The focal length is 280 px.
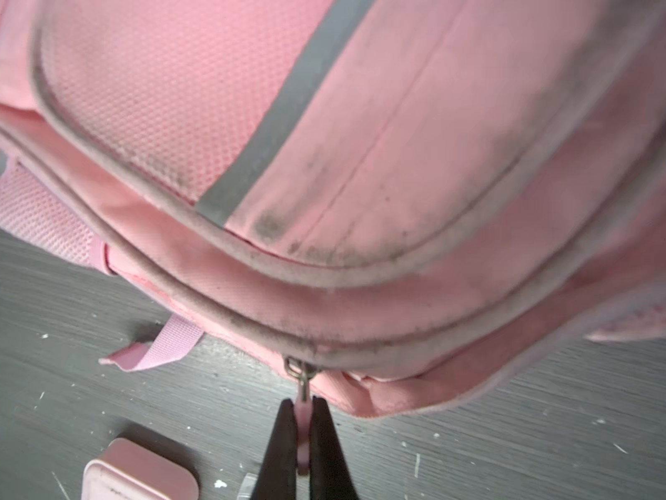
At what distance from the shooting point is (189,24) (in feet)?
0.271

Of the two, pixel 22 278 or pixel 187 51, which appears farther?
pixel 22 278

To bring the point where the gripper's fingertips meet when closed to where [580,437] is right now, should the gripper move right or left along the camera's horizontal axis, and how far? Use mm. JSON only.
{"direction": "right", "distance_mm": 150}

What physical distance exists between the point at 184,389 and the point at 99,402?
3.54 inches

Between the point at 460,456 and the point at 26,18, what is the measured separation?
0.956ft

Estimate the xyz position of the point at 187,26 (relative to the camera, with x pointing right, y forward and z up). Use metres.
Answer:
(-0.045, 0.083, 0.065)

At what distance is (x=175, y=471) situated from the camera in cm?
20.9

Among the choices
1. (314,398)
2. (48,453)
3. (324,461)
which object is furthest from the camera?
(48,453)

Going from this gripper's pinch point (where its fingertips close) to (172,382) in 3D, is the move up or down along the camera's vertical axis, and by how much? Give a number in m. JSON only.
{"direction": "down", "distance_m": 0.047}

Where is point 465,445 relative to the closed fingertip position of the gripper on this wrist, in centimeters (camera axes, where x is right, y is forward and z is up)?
(9.2, 9.0, -6.4)

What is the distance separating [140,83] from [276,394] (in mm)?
186

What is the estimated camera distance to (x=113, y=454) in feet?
0.670

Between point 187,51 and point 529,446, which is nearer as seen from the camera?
point 187,51

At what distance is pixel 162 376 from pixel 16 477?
0.756 feet

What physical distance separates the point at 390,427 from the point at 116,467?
0.208 meters

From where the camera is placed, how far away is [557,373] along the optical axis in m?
0.171

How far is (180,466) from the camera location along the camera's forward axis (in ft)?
0.714

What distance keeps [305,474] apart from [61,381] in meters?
0.277

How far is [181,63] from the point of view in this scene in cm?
8.3

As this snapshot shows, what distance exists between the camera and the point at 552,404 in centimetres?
17.3

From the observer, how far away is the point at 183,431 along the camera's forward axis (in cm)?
21.3

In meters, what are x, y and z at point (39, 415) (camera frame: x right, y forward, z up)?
(-0.276, 0.235, -0.146)

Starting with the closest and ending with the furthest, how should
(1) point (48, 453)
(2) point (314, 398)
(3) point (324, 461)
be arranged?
(3) point (324, 461)
(2) point (314, 398)
(1) point (48, 453)

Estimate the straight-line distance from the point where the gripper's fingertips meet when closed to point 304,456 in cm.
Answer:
1.5

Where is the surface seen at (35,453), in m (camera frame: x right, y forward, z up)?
(-0.291, 0.242, -0.186)

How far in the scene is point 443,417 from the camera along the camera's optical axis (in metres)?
0.183

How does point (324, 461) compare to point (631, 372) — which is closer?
point (324, 461)
